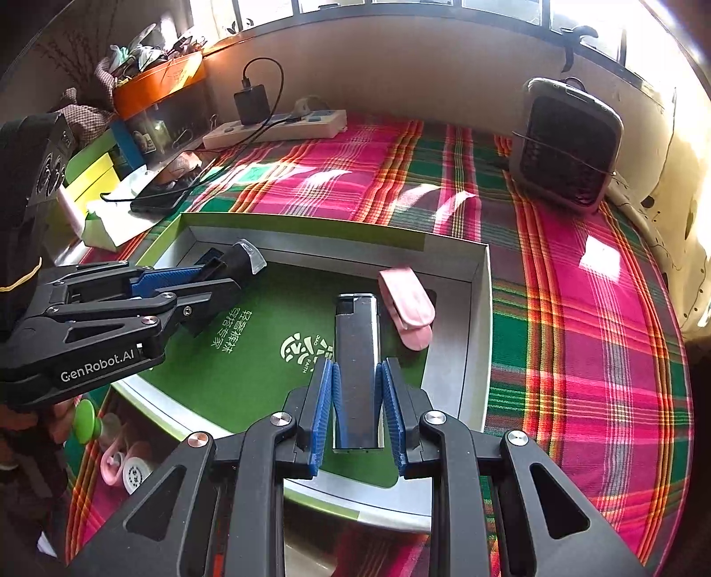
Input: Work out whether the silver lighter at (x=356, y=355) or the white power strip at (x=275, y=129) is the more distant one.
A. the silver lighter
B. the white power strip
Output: B
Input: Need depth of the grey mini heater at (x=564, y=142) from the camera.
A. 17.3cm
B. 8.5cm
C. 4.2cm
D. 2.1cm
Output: A
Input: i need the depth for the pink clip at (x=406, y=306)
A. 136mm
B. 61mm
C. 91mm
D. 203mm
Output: A
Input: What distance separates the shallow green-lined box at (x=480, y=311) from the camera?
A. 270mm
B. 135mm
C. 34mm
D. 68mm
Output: B
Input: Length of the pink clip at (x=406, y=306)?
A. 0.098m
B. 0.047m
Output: B
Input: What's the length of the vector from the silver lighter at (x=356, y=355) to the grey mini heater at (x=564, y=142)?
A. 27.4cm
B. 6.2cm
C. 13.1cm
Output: A
